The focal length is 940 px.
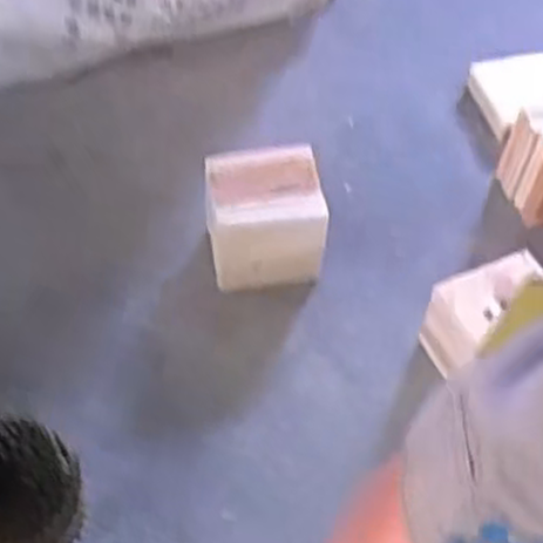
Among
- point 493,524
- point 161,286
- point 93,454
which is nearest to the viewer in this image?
point 493,524

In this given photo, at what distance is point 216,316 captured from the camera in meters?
0.799

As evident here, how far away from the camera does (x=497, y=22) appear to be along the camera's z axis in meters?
1.211

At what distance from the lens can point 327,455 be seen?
728mm

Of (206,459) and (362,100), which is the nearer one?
(206,459)

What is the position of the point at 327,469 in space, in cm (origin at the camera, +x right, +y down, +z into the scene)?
(4.4, 15.4, 72.0)

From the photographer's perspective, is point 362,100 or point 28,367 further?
point 362,100

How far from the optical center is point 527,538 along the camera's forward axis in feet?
1.155

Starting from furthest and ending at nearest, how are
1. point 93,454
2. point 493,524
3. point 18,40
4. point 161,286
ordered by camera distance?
point 18,40, point 161,286, point 93,454, point 493,524

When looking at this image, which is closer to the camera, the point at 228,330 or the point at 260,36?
the point at 228,330

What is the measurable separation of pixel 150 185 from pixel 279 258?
0.469ft

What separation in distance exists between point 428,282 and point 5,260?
0.373 meters

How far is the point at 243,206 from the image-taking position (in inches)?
29.90

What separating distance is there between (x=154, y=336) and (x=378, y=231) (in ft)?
0.753

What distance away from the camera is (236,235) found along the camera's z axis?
0.769 m

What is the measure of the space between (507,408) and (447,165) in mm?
597

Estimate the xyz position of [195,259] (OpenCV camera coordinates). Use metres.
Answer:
(-0.067, -0.010, 0.824)

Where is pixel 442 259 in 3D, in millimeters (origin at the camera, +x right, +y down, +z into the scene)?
(157, -11, 855)

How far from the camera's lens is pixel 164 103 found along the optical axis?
2.939 ft

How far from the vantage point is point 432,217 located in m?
0.885

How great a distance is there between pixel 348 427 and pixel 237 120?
329mm

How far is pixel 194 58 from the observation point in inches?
37.23

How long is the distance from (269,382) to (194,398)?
0.062 meters
